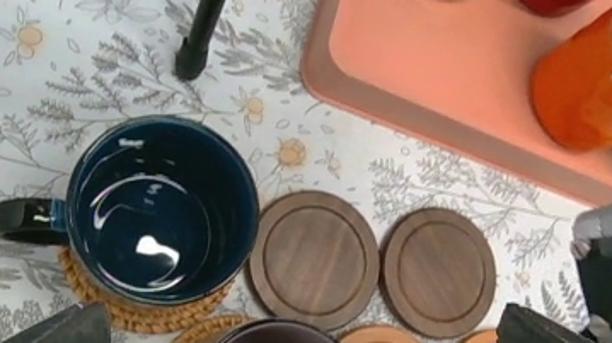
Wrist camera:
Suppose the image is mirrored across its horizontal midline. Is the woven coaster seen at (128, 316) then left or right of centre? left
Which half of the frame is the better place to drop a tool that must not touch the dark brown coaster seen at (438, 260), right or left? left
